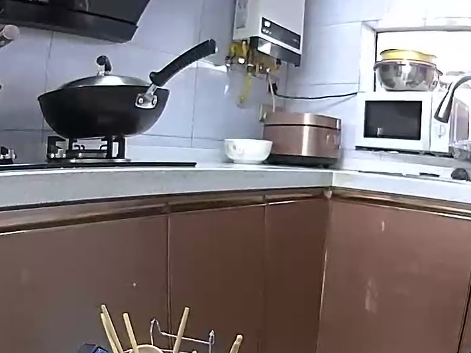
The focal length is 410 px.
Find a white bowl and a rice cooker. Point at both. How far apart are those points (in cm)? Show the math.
White bowl: pixel (248, 149), depth ≈ 144.0 cm
Rice cooker: pixel (304, 137), depth ≈ 154.0 cm
Gap across the image ≈ 21.4 cm
Depth gap = 154.0 - 144.0 = 10.0 cm
Straight-line distance = sqrt(gap across the image^2 + depth gap^2) = sqrt(21.4^2 + 10.0^2) = 23.6 cm
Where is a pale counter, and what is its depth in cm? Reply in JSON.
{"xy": [12, 188], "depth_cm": 45.1}
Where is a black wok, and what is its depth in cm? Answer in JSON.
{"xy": [101, 103], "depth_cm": 75.4}
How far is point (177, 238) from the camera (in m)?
0.735
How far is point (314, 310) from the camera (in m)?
1.235
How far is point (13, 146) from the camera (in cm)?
91.2
